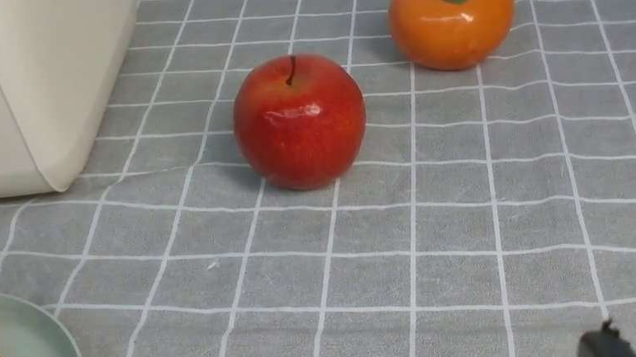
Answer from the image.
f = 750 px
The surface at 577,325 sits 38 centimeters from the camera.
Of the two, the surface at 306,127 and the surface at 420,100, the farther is the surface at 420,100.
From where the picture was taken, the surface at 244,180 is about 51 centimeters away.
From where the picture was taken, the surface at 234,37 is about 66 centimeters away.
